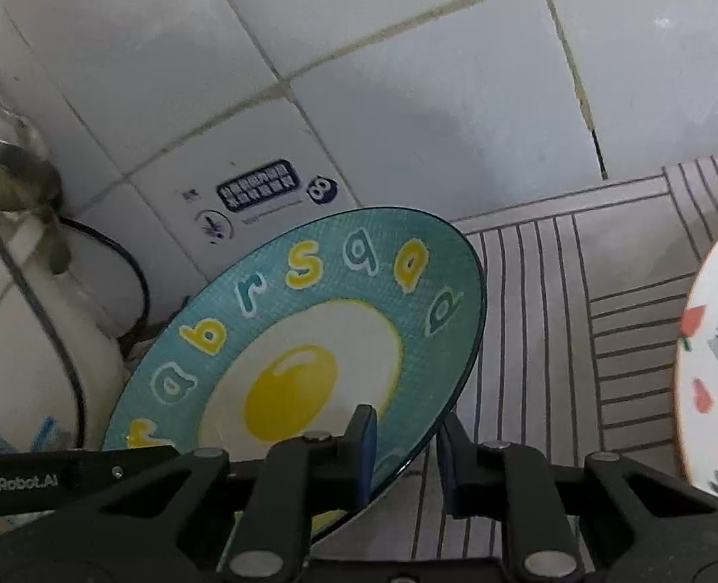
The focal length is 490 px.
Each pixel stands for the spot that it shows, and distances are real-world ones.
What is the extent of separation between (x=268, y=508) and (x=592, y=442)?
5.32 inches

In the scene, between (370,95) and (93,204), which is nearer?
(370,95)

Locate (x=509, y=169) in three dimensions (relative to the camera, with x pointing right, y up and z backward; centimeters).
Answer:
(8.9, 7.4, -28.0)

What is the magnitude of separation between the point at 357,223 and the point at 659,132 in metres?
0.18

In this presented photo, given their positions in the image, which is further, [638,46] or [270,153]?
[270,153]

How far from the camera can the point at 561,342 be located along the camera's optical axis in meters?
0.20

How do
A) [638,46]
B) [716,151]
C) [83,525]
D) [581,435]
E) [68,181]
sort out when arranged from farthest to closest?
[68,181], [716,151], [638,46], [581,435], [83,525]

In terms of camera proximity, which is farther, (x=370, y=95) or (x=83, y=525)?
(x=370, y=95)

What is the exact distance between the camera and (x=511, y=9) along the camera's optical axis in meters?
0.22

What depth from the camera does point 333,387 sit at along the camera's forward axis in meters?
0.20

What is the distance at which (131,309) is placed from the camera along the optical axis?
414 mm

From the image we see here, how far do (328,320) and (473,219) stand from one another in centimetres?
12.1

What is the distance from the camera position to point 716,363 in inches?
5.05

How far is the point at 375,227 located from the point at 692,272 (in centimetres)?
15.0

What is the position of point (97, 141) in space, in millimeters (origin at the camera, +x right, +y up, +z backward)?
(-197, 112, -322)

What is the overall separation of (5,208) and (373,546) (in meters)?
0.33

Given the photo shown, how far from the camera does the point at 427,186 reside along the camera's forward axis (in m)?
0.30

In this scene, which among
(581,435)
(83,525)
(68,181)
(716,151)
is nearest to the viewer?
(83,525)

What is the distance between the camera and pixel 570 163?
0.27 m

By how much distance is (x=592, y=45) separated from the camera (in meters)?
0.22

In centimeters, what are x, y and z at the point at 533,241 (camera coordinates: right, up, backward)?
(9.4, 2.8, -25.6)

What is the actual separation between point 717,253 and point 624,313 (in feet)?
0.19

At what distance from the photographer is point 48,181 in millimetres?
307
